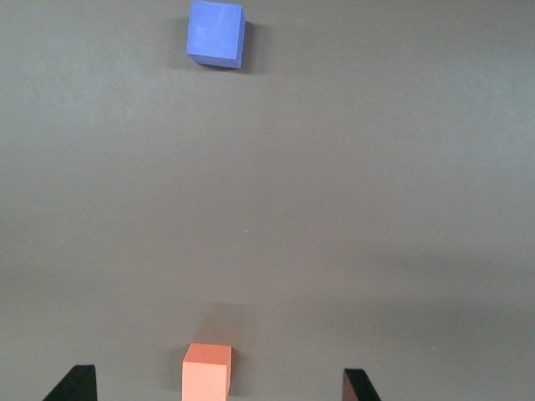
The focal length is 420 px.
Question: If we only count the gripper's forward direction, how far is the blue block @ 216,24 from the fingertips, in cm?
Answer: 35.6cm

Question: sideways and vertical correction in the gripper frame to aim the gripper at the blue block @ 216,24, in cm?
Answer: 2.6cm to the left, then 25.1cm up

